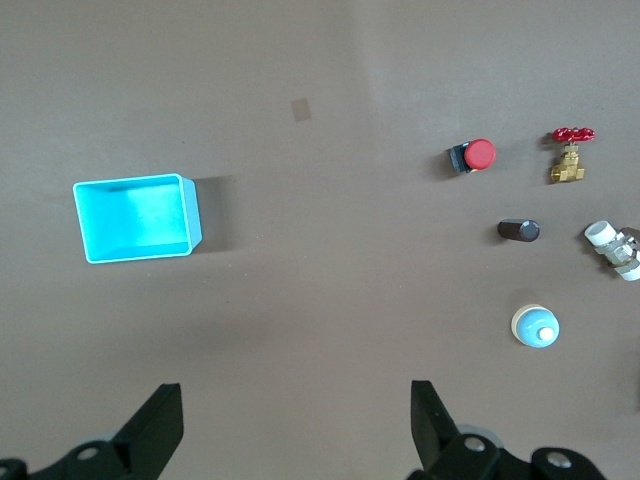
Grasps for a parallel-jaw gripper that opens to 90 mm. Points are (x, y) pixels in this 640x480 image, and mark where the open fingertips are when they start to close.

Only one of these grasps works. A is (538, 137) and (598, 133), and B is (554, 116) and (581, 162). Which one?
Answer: A

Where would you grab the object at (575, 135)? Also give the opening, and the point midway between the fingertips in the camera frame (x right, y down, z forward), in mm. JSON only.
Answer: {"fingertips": [[550, 129], [585, 144]], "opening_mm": 54, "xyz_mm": [344, -151, 539]}

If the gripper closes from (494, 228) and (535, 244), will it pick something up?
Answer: Yes

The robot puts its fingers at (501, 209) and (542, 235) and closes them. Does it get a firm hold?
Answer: Yes

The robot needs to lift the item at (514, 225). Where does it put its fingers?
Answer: [[512, 246], [523, 211]]

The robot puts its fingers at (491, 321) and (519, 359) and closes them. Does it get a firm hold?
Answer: No

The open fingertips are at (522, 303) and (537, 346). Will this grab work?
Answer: Yes

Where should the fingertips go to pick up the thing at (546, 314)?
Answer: [[515, 344], [548, 303]]

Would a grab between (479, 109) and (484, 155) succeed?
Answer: No

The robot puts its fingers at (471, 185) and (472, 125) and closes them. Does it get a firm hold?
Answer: Yes

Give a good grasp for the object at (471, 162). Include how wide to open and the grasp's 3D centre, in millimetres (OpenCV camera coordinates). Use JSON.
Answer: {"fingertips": [[469, 133], [474, 178]], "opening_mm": 60, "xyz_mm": [199, -118, 514]}

